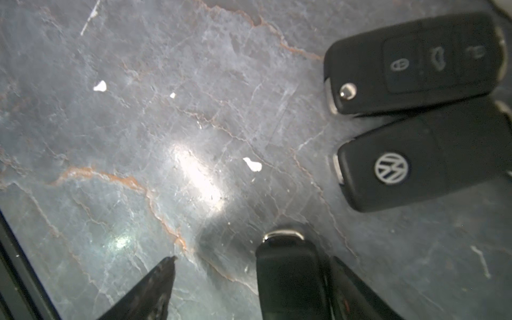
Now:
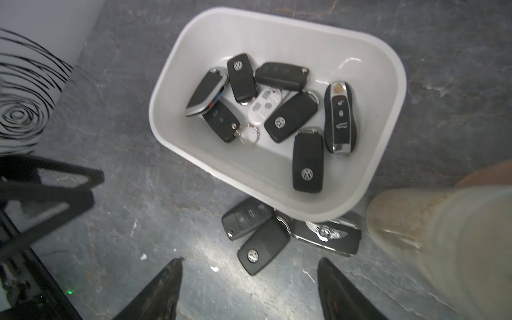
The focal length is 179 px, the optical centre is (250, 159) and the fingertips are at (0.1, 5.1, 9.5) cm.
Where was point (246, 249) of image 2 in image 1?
[378, 148]
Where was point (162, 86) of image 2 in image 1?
out of view
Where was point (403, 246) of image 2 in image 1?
out of view
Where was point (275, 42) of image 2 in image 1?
out of view
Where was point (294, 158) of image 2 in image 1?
out of view
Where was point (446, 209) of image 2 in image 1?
out of view
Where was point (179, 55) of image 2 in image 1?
out of view
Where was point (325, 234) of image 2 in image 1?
out of view
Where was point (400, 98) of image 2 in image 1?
out of view
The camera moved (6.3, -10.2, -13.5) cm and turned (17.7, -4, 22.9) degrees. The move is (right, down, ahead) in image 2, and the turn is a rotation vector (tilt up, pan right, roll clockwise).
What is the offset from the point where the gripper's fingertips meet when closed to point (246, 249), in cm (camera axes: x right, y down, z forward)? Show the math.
In image 1: (378, 148)
Lens distortion: small
Corrected for the turn = (378, 148) rotated by (-17.7, 4, -22.9) degrees = (391, 149)
Disparity in x = 391 - 246 = 145 px
Pixels from centre = 391 - 250 = 141 px
Depth = (focal length * move right - pixels from centre * move ahead) / disparity = (179 * 6.3 - 141 * (-13.5)) / 145 = (1127.7 - (-1903.5)) / 145 = 3031.2 / 145 = 20.9 cm
Right of the camera: about -0.4 cm
Down from the camera: about 9.8 cm
Offset = (right, down, depth) - fingertips = (-0.4, 9.8, 20.9) - (0.1, 5.1, 9.5) = (-0.5, 4.7, 11.4) cm
Would closing now pinch that exact spot? no
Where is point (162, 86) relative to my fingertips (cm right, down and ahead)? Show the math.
In image 1: out of view, so can't triangulate
Depth by eye: about 22.5 cm
Right of the camera: about -11.1 cm
Down from the camera: about -8.5 cm
Offset = (right, down, depth) - fingertips = (-11.1, -8.5, 22.5) - (0.1, 5.1, 9.5) = (-11.2, -13.6, 13.0) cm
Would closing now pinch that exact spot? no
